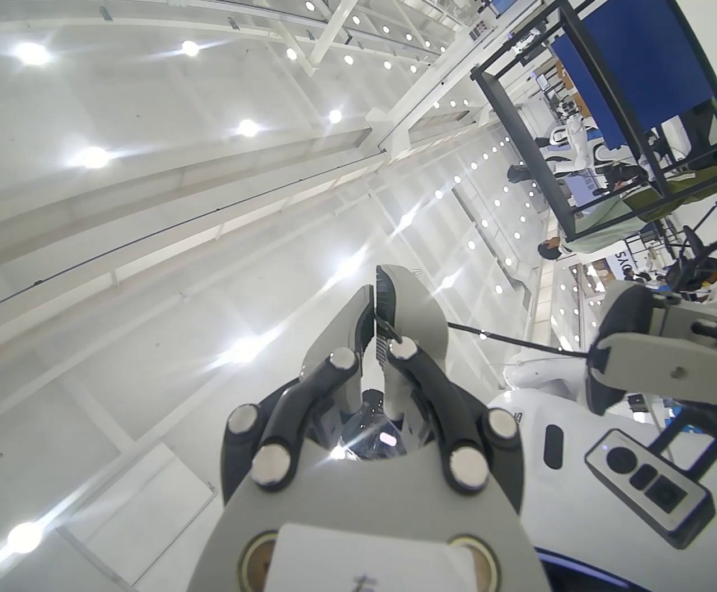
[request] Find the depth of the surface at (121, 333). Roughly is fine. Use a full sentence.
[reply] From the lens, the surface at (121, 333) is about 2.72 m away.
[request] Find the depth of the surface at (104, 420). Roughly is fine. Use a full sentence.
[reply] From the lens, the surface at (104, 420) is about 2.54 m away.
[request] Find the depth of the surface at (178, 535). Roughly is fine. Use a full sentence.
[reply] From the lens, the surface at (178, 535) is about 2.48 m away.
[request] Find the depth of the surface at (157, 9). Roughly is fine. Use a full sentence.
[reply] From the lens, the surface at (157, 9) is about 3.35 m away.
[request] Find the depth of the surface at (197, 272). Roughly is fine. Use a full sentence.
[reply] From the lens, the surface at (197, 272) is about 3.21 m away.
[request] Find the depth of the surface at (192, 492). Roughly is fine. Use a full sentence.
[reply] From the lens, the surface at (192, 492) is about 2.65 m away.
